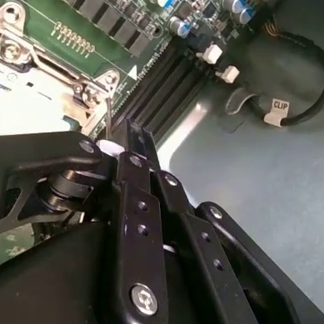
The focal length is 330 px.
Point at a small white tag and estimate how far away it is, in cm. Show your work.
Location: (280, 106)
Edge pixels: (272, 123), (283, 101)
Apparent span = sqrt((283 - 272)^2 + (123 - 101)^2) = 25 px
True span: about 1.3 cm
Distance from the camera = focal length * true span / apparent span = 330 * 1.3 / 25 = 17.2 cm
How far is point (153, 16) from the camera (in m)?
0.157
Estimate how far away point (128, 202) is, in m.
0.090
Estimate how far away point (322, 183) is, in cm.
14.9
